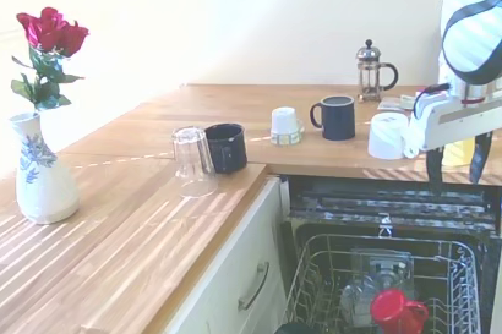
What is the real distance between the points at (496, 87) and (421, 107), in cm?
12.2
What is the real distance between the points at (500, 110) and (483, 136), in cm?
5.0
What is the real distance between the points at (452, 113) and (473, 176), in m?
0.16
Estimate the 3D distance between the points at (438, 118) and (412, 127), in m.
0.04
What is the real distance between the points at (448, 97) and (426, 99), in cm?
4.1
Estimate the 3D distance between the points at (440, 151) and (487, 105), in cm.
10.9
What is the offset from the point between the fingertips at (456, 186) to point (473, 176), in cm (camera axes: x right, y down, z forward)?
3.5, -1.6, 1.4
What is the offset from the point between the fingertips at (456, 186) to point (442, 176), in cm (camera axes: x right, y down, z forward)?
-3.5, -1.9, -4.0
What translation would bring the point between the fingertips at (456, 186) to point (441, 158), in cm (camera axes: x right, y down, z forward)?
-4.2, -5.0, -5.6
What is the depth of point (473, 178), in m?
0.85
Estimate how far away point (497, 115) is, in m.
0.80
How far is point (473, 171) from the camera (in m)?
0.85
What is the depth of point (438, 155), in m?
0.78
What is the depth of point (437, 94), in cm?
74.5
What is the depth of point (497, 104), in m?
0.80
